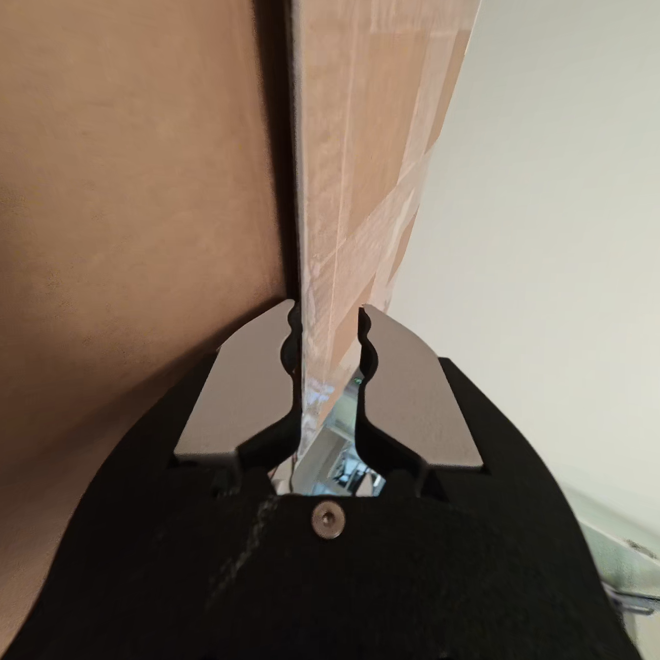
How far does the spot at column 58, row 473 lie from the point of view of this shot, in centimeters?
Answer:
7.4
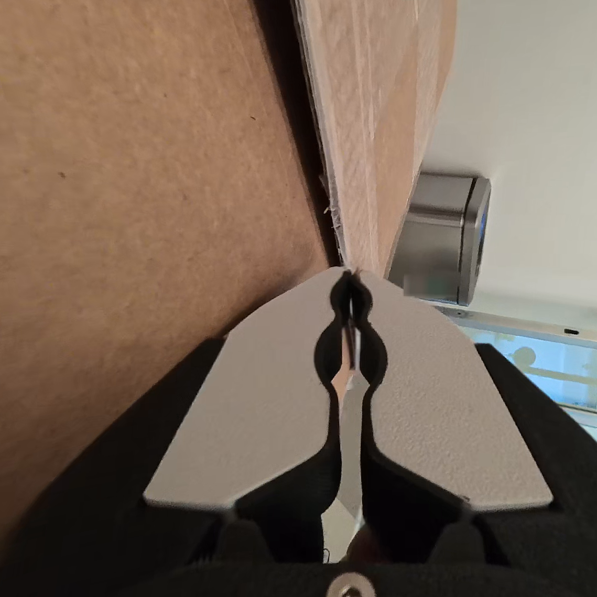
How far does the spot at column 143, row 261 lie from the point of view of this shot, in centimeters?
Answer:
7.7
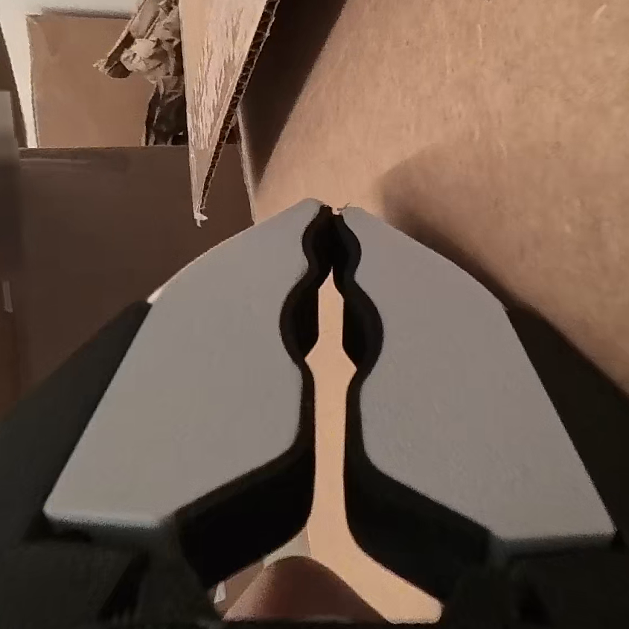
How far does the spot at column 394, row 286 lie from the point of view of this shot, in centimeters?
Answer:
9.8
